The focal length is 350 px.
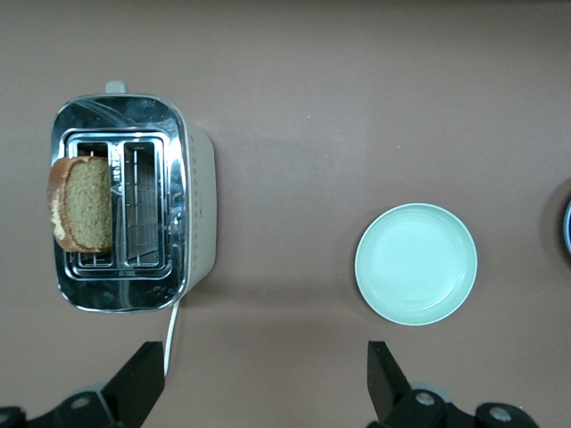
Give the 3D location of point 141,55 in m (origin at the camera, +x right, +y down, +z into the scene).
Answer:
(-0.240, -0.264, 0.559)

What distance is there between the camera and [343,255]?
57.6 cm

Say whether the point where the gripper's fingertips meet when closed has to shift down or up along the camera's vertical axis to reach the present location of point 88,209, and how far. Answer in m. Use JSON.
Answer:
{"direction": "up", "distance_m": 0.072}

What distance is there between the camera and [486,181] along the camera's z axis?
22.60 inches

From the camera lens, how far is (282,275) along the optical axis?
0.57m

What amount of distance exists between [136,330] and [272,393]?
25.3 cm

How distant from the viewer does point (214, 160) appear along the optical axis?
1.798ft

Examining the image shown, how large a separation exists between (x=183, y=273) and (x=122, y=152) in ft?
0.49

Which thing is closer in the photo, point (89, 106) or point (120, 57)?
point (89, 106)

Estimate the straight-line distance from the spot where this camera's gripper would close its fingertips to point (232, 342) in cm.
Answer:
44.7

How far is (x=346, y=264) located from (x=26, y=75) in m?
0.61

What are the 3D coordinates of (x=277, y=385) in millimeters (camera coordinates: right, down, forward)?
(-19, 284, 582)

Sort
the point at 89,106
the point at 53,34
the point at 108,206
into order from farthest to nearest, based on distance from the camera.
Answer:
the point at 53,34
the point at 108,206
the point at 89,106

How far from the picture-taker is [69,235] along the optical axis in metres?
0.34

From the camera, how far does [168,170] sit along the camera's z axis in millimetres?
383

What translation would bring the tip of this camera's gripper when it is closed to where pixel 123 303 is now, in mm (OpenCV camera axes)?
(-175, 34, 222)

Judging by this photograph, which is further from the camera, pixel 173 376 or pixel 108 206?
pixel 173 376

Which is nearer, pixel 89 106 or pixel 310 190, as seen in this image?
pixel 89 106

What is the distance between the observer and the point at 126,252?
385 mm

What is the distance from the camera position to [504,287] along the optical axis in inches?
22.90

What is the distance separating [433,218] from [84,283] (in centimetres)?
50.5

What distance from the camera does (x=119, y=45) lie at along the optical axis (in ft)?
1.83

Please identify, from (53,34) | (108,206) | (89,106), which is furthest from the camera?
(53,34)

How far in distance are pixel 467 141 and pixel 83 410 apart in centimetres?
62.0

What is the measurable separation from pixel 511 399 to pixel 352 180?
0.47 meters

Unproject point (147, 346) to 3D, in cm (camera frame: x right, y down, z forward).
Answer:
(-5.9, 5.4, 14.4)

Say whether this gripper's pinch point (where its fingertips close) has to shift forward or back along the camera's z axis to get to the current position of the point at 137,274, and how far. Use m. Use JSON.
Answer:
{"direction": "forward", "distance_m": 0.221}
